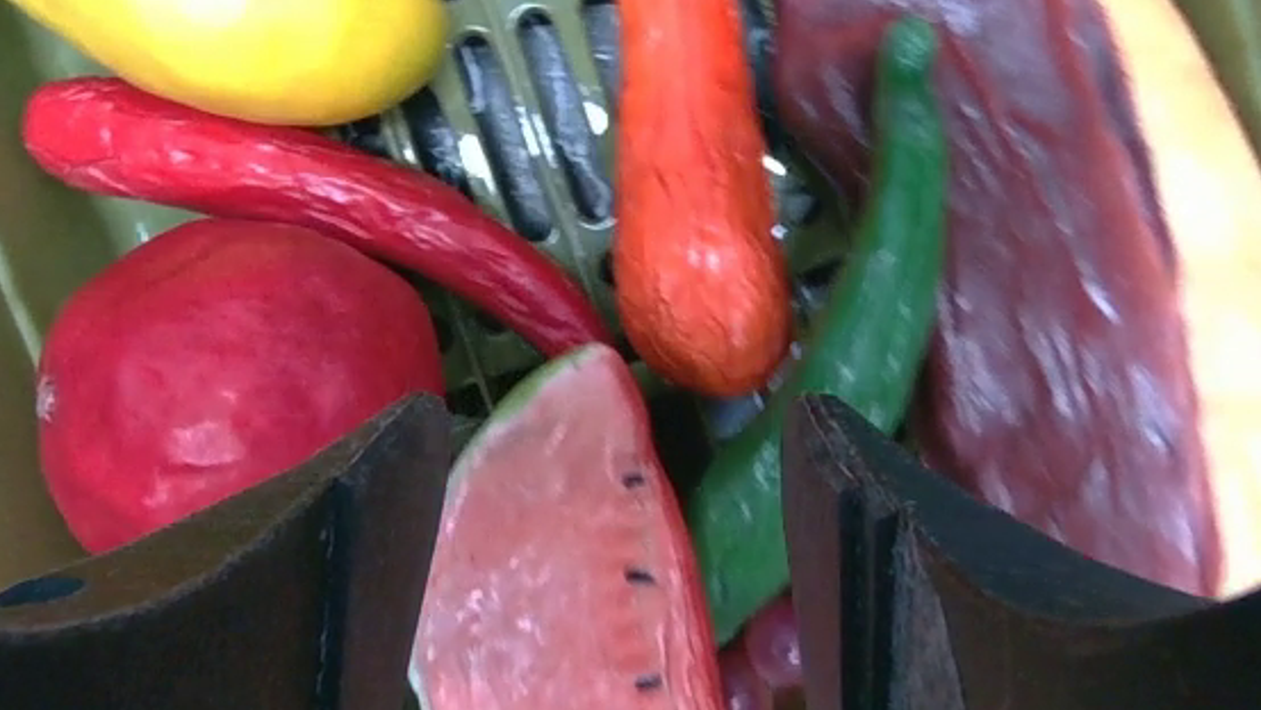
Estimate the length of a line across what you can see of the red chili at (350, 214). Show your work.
Actual span: about 12.0 cm
Opposite edges: (31, 102), (587, 298)
Span in the image = sqrt((587 - 31)^2 + (298 - 102)^2) = 590 px
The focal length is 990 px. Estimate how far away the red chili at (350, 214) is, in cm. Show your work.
Distance from the camera = focal length * actual span / span in the image = 990 * 12.0 / 590 = 20.1 cm
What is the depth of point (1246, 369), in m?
0.194
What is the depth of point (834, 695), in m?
0.105
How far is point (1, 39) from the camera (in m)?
0.206
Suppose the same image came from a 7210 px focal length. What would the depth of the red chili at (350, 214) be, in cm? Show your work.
Distance from the camera = focal length * actual span / span in the image = 7210 * 12.0 / 590 = 146.6 cm
